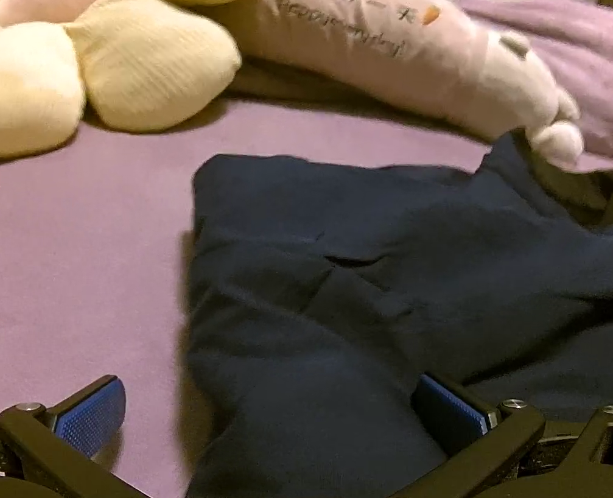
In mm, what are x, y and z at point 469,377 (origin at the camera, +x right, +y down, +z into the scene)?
(59, 45, 152)

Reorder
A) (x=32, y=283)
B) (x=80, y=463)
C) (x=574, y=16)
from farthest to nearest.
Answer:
(x=574, y=16) → (x=32, y=283) → (x=80, y=463)

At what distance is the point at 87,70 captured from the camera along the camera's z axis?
1.227 ft

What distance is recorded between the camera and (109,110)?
37.2 cm

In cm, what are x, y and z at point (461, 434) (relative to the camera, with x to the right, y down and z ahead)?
(4.1, 4.7, 10.6)

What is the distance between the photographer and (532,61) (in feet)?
1.49

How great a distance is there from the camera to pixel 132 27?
0.37 m

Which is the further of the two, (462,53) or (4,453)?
(462,53)

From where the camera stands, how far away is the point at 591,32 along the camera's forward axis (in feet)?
1.80

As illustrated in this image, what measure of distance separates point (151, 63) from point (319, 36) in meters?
0.18

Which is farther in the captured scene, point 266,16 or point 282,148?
point 266,16

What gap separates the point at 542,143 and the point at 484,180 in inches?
10.38

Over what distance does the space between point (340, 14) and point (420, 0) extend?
9.7cm

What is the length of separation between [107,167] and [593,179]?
408mm

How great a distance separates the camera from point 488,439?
81 mm

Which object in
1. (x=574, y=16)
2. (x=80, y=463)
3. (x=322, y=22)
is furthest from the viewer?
(x=574, y=16)

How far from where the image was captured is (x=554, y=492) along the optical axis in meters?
0.06

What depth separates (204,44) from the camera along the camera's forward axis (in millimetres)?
381

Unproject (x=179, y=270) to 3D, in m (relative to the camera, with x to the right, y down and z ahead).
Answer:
(-0.064, 0.010, 0.226)

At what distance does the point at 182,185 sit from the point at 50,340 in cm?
15.9

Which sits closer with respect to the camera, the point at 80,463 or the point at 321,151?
the point at 80,463

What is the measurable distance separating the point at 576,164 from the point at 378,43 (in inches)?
10.96

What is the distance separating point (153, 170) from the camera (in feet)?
1.04
